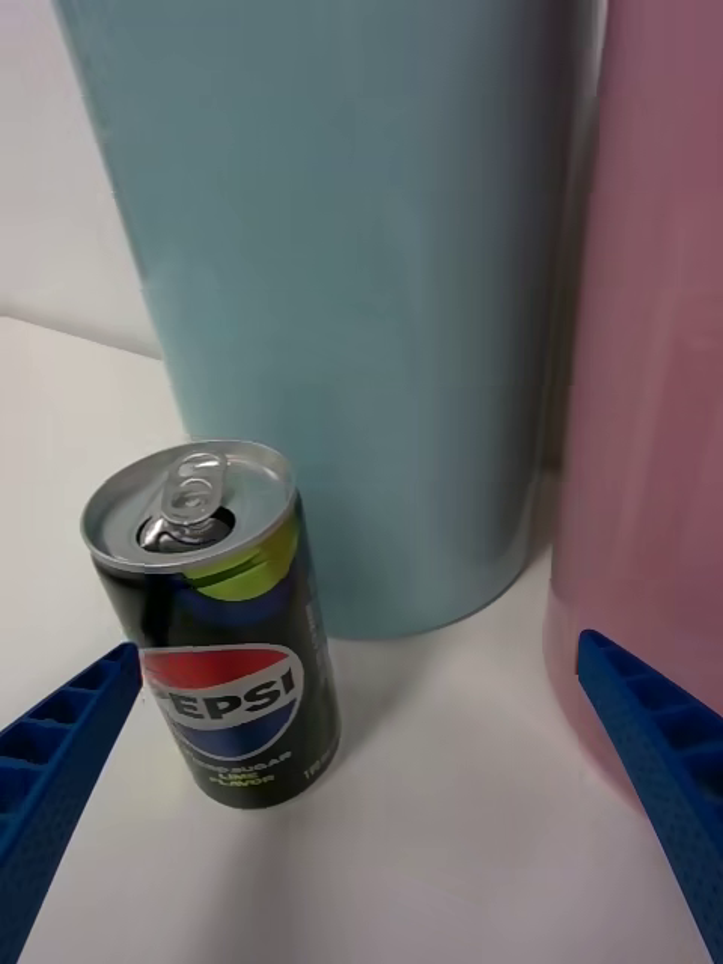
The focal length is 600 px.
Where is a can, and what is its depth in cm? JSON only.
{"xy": [219, 648], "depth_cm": 13.9}
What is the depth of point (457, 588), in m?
0.227
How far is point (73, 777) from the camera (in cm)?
10.1
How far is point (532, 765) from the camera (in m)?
0.186
